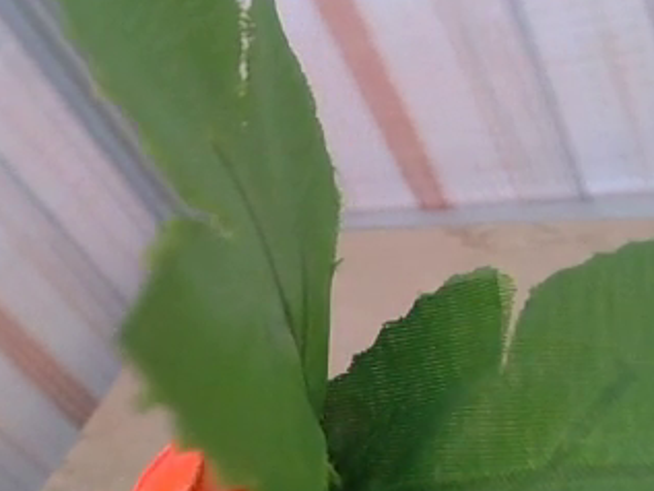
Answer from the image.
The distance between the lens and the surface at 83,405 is 32 inches.
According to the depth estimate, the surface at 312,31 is 27 inches from the camera.
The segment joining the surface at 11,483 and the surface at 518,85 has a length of 23 inches.
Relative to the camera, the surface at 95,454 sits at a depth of 28 inches.
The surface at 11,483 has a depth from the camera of 30 inches.
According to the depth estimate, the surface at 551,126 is 26 inches from the camera.
